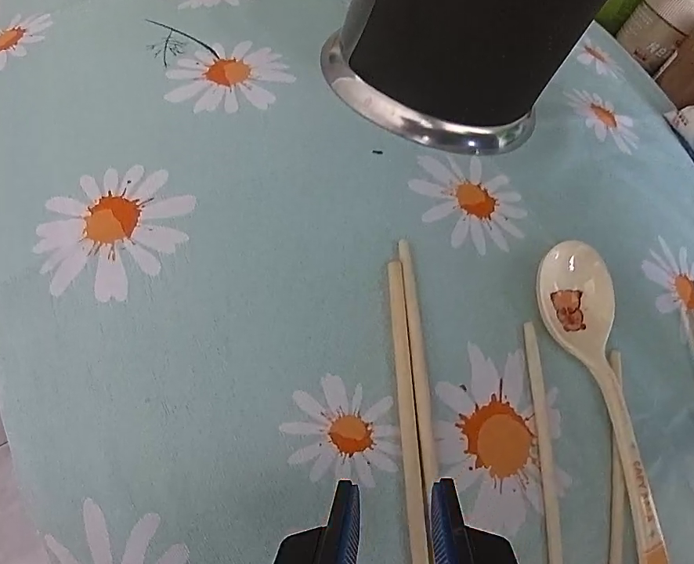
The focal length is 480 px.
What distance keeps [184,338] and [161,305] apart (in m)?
0.015

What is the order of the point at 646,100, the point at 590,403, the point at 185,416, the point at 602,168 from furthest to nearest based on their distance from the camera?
the point at 646,100
the point at 602,168
the point at 590,403
the point at 185,416

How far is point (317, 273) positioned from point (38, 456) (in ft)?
0.370

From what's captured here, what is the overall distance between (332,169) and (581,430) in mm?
144

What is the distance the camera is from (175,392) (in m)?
0.141

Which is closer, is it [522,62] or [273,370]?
[273,370]

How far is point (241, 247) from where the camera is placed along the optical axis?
17.1cm

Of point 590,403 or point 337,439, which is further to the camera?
point 590,403

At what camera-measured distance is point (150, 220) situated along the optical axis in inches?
6.66

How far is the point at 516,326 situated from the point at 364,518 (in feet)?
0.308

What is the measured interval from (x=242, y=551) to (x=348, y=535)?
5.0 centimetres

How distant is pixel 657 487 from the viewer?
156 millimetres

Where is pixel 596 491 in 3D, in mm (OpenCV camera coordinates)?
(93, 76, 150)

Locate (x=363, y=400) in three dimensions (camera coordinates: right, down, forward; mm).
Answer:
(5, 38, 151)

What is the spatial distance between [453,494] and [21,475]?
12.9 centimetres

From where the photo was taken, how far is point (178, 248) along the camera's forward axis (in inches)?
6.51

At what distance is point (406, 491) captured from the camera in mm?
138

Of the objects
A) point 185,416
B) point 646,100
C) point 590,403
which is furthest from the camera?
point 646,100

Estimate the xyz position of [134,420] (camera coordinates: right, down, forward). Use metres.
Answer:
(-0.066, 0.039, 0.134)

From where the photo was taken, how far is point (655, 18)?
0.305m

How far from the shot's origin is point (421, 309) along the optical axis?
17.3 cm

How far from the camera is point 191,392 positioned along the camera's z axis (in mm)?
142

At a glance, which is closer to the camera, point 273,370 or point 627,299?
point 273,370
